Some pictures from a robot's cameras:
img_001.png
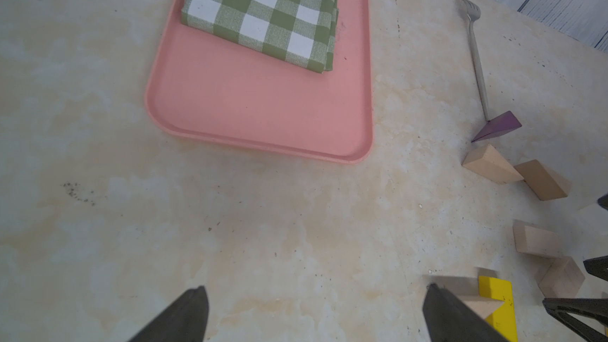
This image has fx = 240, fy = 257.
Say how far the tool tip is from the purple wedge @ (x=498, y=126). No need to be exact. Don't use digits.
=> Thirty-four centimetres.
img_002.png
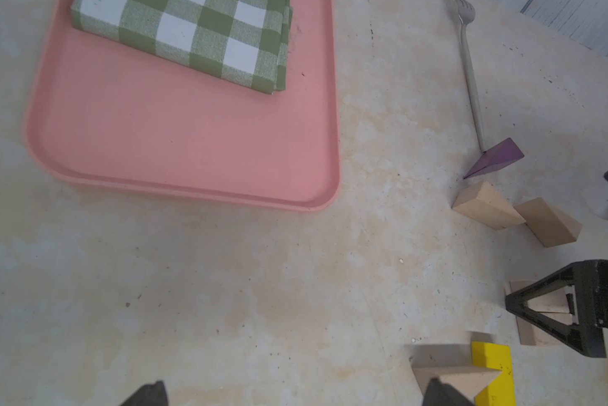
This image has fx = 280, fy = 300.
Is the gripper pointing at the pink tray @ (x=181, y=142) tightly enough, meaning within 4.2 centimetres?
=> No.
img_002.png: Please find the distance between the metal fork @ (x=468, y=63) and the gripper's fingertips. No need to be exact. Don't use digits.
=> Forty-two centimetres.
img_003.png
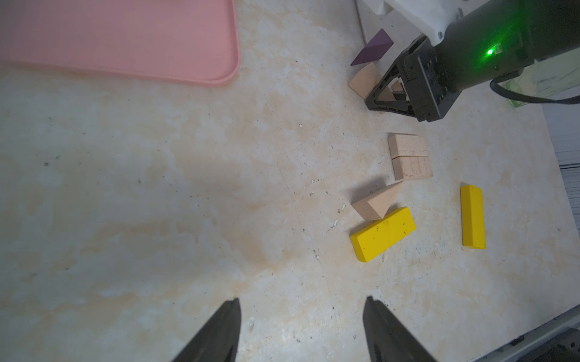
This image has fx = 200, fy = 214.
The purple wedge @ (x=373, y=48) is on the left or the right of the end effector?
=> Right.
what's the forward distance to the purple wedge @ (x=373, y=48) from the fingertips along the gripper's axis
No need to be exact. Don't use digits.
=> Twenty-seven centimetres.
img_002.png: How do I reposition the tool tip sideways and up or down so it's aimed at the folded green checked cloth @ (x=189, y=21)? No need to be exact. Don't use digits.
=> Left: seven centimetres; up: twelve centimetres.
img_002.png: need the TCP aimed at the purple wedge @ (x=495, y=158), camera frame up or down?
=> Up.
